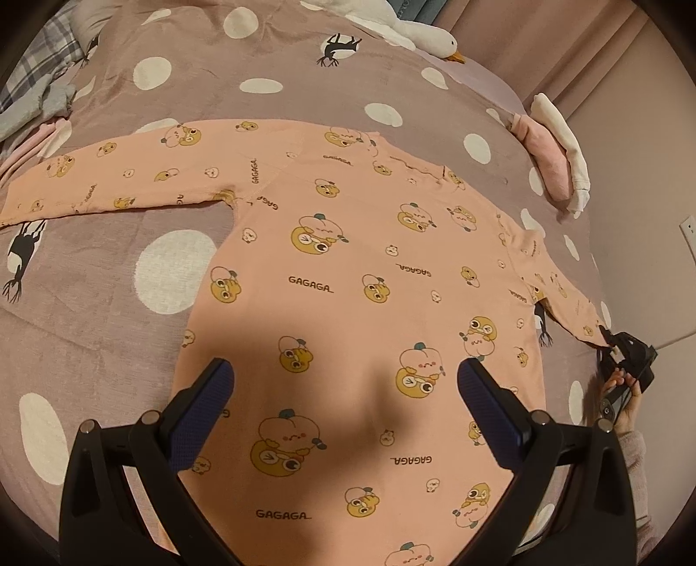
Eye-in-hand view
Input: is the point at (562, 160) more distant from the lens than the point at (137, 288)
A) No B) Yes
Output: B
Input: Can you tell how far the point at (510, 94) is from the camera?
A) 0.338 m B) 3.014 m C) 1.454 m D) 0.701 m
Output: D
Input: Camera distance of the point at (386, 244)?
A) 0.124 m B) 0.069 m C) 0.038 m D) 0.223 m
Output: D
Input: What's the camera's distance to the point at (452, 354)?
A) 0.197 m B) 0.333 m
Output: A
Input: Tell me the distance from the viewpoint to the point at (180, 184).
A) 0.379 m B) 0.083 m C) 0.177 m D) 0.038 m
Output: C
